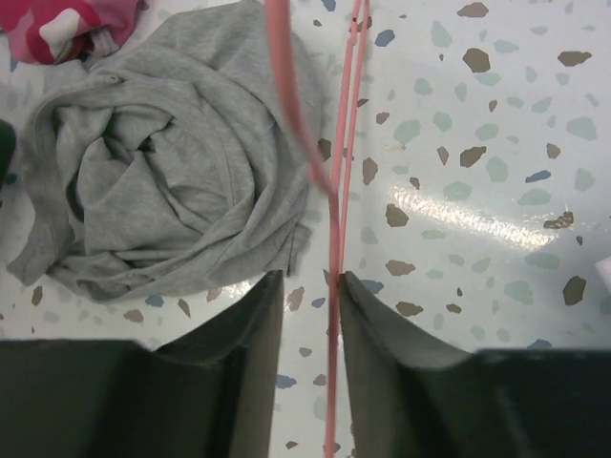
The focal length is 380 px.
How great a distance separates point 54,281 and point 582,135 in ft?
1.52

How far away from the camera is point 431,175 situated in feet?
0.91

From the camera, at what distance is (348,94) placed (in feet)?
0.96

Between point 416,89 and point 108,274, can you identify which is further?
point 108,274

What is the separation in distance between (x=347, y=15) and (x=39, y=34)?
0.26 metres

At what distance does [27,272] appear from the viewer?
0.32m

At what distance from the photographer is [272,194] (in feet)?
0.87

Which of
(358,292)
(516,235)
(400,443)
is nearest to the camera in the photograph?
(400,443)

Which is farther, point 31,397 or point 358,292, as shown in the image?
point 358,292

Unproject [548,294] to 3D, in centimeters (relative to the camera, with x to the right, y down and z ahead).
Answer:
(16.0, 4.0, 25.3)

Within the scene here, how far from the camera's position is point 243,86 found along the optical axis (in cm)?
26.8

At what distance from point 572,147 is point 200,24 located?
0.28 metres

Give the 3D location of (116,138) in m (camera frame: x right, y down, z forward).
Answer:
(-0.153, -0.075, 0.291)

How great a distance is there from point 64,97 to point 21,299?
22.8 centimetres

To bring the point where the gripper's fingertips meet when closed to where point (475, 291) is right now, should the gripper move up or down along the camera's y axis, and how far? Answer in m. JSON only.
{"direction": "down", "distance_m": 0.022}

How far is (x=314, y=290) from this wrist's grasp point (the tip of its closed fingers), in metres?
0.15

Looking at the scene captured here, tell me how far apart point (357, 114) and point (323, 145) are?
0.04m

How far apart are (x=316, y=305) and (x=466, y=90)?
0.643 feet

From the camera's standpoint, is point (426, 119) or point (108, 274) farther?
point (108, 274)

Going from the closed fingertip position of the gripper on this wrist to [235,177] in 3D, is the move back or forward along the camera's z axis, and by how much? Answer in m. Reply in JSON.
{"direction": "forward", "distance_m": 0.123}

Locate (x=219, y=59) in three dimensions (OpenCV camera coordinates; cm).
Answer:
(-7.0, -13.1, 27.9)

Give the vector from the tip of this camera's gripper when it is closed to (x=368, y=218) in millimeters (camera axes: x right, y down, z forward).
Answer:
(43, -30, 137)

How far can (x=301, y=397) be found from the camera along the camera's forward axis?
0.29 meters

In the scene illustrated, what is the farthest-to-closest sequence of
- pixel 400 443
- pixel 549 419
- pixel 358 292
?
pixel 358 292
pixel 400 443
pixel 549 419

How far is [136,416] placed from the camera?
3.5cm

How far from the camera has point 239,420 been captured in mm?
64

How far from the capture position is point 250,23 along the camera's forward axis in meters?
0.28
